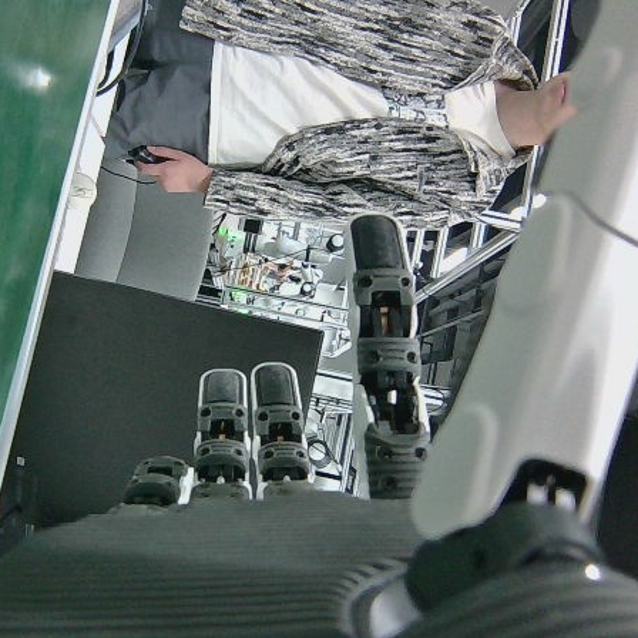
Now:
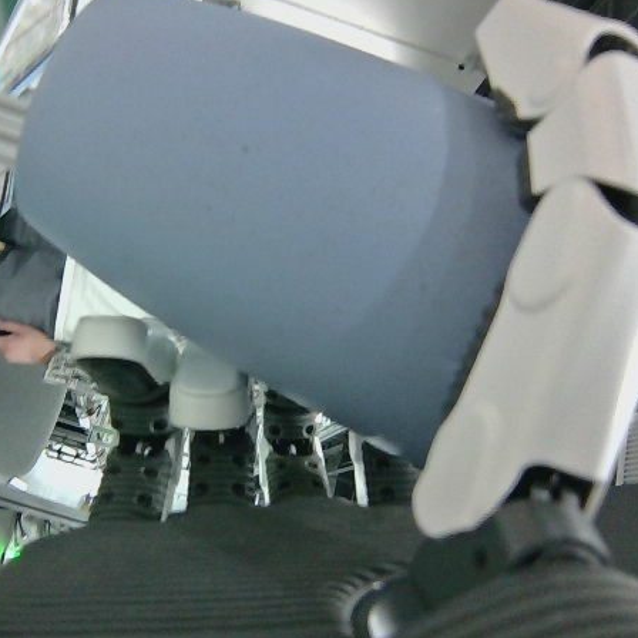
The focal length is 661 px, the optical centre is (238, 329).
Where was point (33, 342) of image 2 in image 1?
[189, 167]
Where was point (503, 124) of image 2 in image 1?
out of view
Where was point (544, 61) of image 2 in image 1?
out of view
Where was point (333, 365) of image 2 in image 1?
out of view
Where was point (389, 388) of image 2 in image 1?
out of view
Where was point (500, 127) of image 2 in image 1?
out of view
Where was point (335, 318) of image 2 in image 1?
out of view
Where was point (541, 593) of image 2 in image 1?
on the gripper
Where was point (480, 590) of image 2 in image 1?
on the gripper
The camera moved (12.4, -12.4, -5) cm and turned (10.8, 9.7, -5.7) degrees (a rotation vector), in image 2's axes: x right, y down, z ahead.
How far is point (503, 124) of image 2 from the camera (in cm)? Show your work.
In image 1: out of view, so can't triangulate
Depth by eye ≈ 12.5 cm
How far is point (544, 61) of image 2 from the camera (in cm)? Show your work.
In image 1: out of view, so can't triangulate
Depth by eye ≈ 11.3 cm
